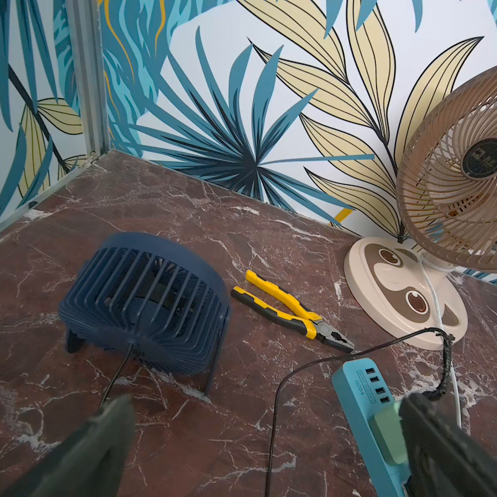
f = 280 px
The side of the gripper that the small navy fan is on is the left.
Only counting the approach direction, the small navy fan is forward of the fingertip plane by 10.7cm.
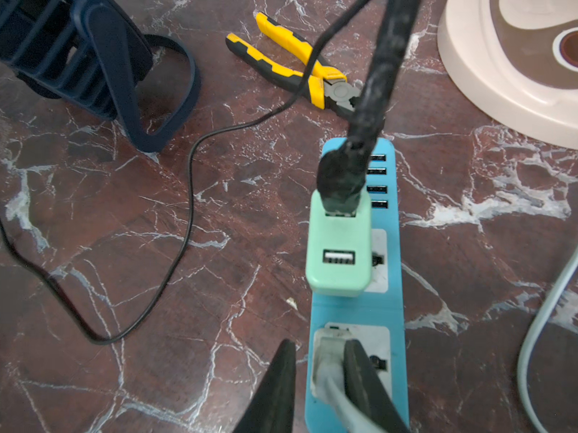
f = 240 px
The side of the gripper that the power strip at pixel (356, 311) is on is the right.
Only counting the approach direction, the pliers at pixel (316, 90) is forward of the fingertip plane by 16.2cm.
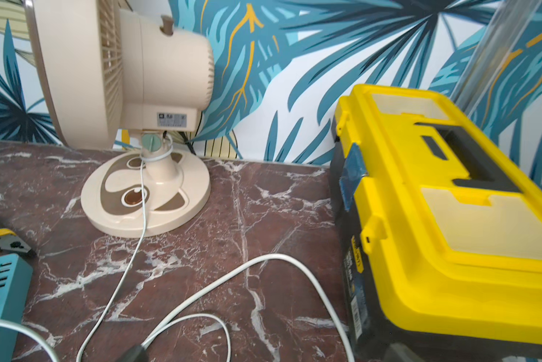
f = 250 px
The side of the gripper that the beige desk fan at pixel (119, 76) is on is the left.
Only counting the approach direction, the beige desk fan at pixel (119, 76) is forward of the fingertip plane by 24.7cm.
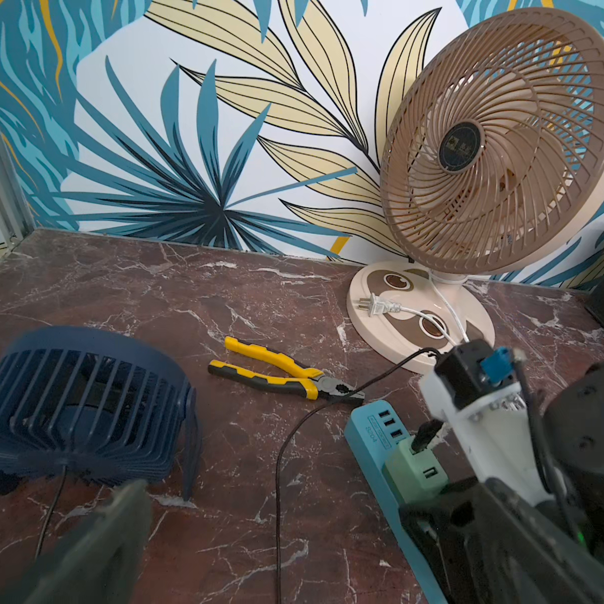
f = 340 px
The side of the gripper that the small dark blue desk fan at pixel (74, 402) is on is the left.
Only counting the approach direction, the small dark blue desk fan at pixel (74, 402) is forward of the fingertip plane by 9.5cm.
